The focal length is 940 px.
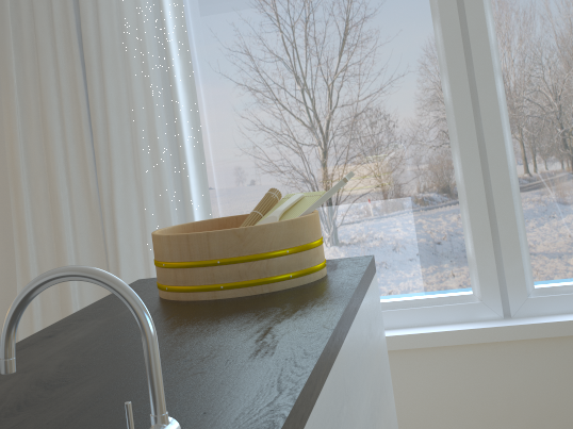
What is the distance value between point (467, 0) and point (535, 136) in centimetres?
53

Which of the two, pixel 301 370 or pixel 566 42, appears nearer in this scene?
pixel 301 370

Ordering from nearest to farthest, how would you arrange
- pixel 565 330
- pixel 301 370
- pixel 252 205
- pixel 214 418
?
pixel 214 418, pixel 301 370, pixel 565 330, pixel 252 205

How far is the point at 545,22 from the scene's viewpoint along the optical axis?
328cm

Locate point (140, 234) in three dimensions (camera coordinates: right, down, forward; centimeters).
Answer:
(-52, 7, 339)

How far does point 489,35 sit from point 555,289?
90 cm

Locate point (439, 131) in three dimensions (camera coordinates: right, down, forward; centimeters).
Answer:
(54, -30, 337)

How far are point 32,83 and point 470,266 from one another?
172cm

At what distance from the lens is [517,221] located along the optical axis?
11.0 feet

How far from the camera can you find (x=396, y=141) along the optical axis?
3.40 metres

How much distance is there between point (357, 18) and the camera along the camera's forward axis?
133 inches

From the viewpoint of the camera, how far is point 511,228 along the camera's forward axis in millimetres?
3335

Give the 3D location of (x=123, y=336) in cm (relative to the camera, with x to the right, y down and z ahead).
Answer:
(-28, 21, 167)

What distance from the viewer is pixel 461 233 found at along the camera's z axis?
11.1 feet

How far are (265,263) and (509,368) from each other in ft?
5.37

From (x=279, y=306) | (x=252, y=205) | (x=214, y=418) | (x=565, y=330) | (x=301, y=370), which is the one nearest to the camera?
(x=214, y=418)

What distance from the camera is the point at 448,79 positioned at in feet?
10.9

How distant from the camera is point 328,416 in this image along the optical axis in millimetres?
1357

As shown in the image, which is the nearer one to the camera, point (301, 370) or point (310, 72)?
point (301, 370)

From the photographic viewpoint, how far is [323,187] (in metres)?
3.46

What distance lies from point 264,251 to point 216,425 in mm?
885

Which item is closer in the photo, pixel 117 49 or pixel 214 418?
pixel 214 418

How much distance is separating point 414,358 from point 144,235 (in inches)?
40.6
